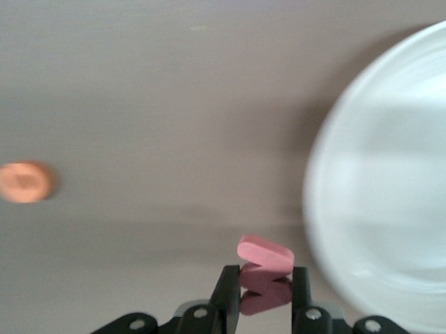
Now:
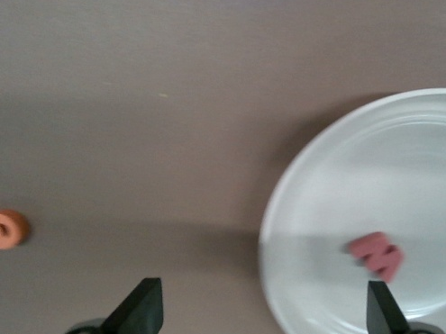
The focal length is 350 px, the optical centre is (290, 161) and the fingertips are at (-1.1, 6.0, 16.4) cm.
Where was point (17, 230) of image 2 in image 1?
[46, 183]
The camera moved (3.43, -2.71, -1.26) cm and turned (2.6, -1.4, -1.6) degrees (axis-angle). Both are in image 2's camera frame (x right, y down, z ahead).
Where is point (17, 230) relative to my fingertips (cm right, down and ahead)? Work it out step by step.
In image 1: (46, 183)
Lens distortion: small
With the camera's turn undone = (46, 183) rotated by (-2.6, 1.4, 1.6) degrees = (57, 192)
Parallax in x = 57 - 17 = 40 px
Pixels from centre = 57 - 290 = -233 px
Depth = (focal length · move right - pixels from centre · move ahead) / parallax = (350 · 3.43 - (-233) · (-1.26)) / 40 = (1200.5 - 293.58) / 40 = 906.92 / 40 = 22.7 cm
Right of the camera ≈ -17.9 cm
Down from the camera ≈ 4.5 cm
From the fingertips = (right, down, depth) - fingertips = (-17.9, 4.5, 22.7) - (-1.1, 6.0, 16.4) = (-16.8, -1.5, 6.3) cm
If I closed now, would that point be between the fingertips? no
